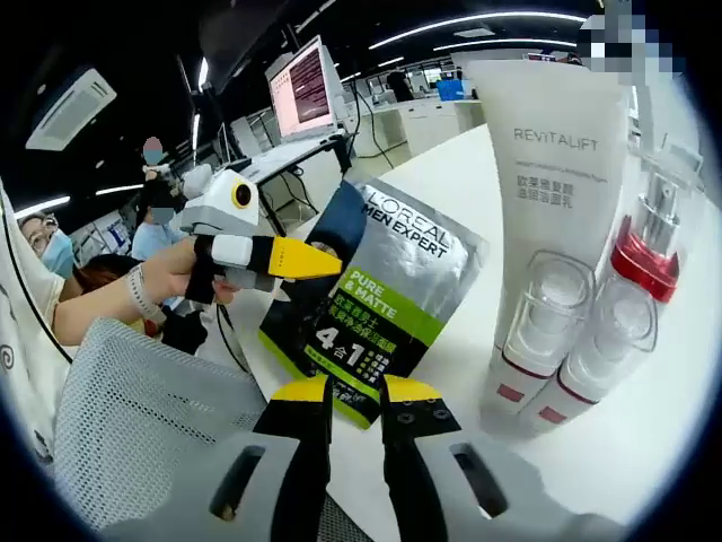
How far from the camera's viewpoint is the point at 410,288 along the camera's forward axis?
145mm

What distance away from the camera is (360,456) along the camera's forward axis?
0.432 feet

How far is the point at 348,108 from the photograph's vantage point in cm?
301.2

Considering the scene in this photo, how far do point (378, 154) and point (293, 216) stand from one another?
1.92 metres

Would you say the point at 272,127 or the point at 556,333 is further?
the point at 272,127

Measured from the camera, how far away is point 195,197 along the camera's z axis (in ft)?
0.60

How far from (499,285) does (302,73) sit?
592 millimetres

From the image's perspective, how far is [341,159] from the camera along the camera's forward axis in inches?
25.78

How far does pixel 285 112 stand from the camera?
1.822 feet

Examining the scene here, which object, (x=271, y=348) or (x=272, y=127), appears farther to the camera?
(x=272, y=127)

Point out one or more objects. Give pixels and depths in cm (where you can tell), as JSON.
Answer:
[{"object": "white Revitalift tube", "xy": [564, 169]}, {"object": "mesh chair", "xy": [134, 428]}, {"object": "red collar", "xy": [645, 243]}, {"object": "monitor", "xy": [300, 85], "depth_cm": 44.3}]

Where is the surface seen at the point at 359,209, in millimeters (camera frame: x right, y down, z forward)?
(1, -42, 159)

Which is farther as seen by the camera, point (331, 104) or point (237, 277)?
point (331, 104)

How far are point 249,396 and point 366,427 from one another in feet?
0.41

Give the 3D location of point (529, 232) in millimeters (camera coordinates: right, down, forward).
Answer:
(66, -15, 74)

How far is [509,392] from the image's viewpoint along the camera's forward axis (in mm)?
89

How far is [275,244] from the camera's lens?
153 millimetres

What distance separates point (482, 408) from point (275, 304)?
172mm
